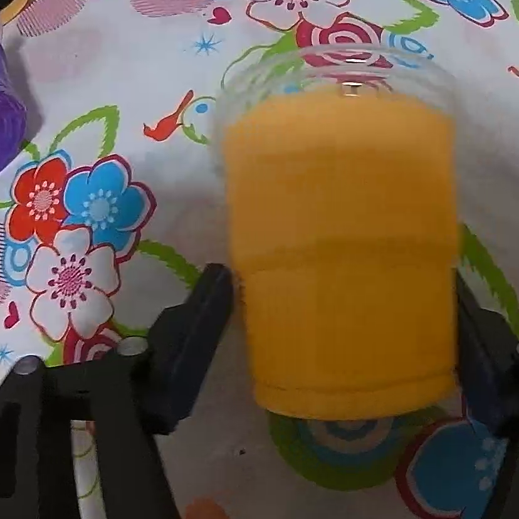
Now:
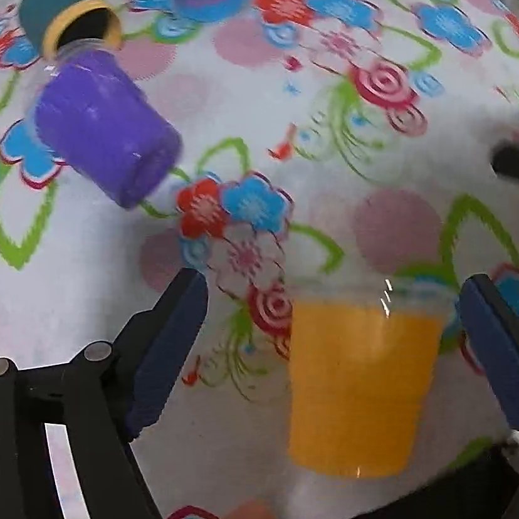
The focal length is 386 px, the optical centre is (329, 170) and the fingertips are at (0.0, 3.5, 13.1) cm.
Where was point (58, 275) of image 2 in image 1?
out of view
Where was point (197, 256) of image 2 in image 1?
[17, 267]
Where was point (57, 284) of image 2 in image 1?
out of view
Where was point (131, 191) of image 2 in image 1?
out of view
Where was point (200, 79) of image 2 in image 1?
[97, 33]
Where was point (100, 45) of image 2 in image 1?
out of view
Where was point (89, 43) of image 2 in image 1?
out of view
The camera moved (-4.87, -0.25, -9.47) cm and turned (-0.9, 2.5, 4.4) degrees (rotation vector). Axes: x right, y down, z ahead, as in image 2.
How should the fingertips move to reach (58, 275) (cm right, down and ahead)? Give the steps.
Same point in image 1: out of view, so can't triangulate
Depth by eye ≈ 17.4 cm
Right of the camera ≈ -15.4 cm
Down from the camera ≈ 6.0 cm
Offset = (right, down, depth) - fingertips = (-15.4, 6.0, 17.4) - (0.0, 3.5, 13.1) = (-15.4, 2.5, 4.3) cm
Between the fingers? no
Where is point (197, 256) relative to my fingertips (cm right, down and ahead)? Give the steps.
Same point in image 1: (17, 267)
Lens distortion: too large to triangulate
Depth by eye ≈ 19.8 cm
Right of the camera ≈ -7.2 cm
Down from the camera ≈ 4.7 cm
Offset = (right, down, depth) - fingertips = (-7.2, 4.7, 19.8) - (0.0, 3.5, 13.1) = (-7.2, 1.2, 6.7) cm
Between the fingers? no
